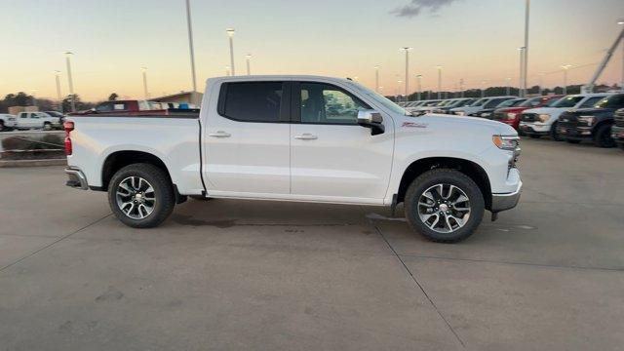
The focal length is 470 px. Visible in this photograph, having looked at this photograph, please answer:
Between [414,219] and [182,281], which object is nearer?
[182,281]

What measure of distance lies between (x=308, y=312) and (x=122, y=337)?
138cm

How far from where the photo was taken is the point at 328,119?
564 cm

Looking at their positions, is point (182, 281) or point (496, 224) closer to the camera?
point (182, 281)

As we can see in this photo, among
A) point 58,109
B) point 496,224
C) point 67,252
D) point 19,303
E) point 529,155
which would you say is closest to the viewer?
point 19,303

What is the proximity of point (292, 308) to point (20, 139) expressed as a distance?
1232 cm

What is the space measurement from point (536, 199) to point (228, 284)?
5.77 meters

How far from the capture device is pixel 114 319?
3658mm

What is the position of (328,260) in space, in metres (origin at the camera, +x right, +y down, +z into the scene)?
(0.17, 0.89, 4.96)

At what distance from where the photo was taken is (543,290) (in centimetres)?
423

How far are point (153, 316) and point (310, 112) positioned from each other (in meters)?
2.98

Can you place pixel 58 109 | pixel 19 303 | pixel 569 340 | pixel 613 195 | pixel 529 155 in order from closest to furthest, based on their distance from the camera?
1. pixel 569 340
2. pixel 19 303
3. pixel 613 195
4. pixel 529 155
5. pixel 58 109

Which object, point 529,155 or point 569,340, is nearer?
point 569,340

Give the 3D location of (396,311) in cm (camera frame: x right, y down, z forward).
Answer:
(67, 109, 379)

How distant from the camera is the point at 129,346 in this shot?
3277 mm

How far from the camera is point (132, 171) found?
19.9 feet

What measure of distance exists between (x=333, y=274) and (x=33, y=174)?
9.15 m

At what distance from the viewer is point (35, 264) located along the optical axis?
16.0 ft

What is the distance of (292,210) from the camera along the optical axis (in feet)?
23.5

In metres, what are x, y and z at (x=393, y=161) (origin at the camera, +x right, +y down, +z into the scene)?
(0.93, -0.16, 5.44)

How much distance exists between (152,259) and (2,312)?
1.45 m

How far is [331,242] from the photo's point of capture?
559 centimetres

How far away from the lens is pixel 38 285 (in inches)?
170
